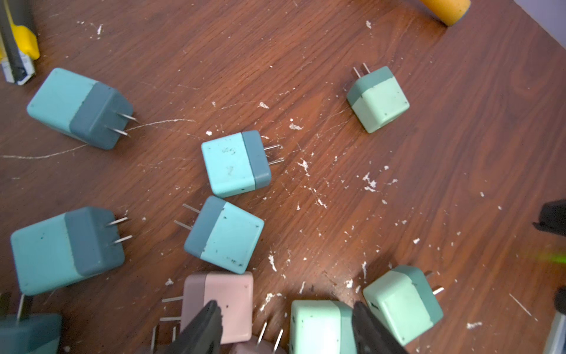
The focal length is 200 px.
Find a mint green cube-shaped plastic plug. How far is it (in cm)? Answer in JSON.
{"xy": [378, 101], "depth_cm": 18.3}
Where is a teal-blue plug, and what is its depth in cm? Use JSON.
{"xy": [83, 108], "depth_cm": 13.9}
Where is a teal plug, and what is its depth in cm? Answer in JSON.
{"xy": [225, 232], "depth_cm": 13.8}
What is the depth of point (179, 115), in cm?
17.5
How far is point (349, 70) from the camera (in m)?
0.216
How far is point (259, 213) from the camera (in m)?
0.171
